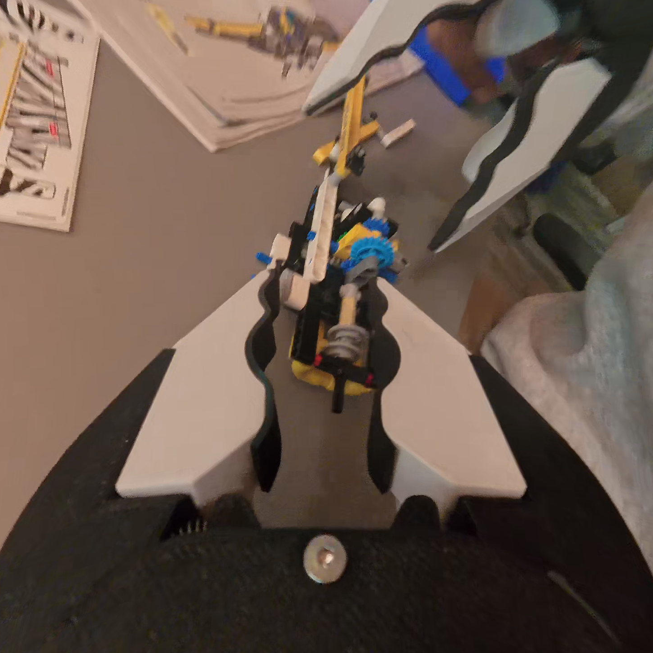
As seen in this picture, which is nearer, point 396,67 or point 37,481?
point 37,481

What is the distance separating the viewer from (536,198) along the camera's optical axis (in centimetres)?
261.8

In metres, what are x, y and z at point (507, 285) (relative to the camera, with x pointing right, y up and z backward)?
(0.941, 0.220, -1.851)

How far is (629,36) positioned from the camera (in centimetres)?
14.6

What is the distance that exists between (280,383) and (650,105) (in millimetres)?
321

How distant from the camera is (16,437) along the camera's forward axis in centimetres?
12.3

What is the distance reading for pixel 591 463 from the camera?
203 mm

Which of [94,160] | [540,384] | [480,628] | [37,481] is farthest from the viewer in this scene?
[540,384]

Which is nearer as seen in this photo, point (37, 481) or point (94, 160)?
point (37, 481)

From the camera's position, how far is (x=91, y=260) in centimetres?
15.6

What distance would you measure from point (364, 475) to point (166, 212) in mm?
167

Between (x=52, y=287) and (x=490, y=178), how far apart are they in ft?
0.647

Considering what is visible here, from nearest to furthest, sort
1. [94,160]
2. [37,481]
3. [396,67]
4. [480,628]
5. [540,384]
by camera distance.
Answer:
[480,628] < [37,481] < [94,160] < [540,384] < [396,67]

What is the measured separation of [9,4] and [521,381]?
363 millimetres

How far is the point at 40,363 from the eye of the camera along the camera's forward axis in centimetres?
13.4

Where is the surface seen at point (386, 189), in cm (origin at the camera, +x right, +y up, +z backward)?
(5.1, 11.8, -30.2)

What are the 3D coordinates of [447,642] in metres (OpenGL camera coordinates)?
(0.014, -0.037, -0.044)

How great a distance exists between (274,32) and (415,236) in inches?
7.63

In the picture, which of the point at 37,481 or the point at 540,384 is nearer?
the point at 37,481

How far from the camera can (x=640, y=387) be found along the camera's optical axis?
207mm

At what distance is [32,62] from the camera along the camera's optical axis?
176mm

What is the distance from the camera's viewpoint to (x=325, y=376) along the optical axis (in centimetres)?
16.7

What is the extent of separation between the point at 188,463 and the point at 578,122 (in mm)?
206
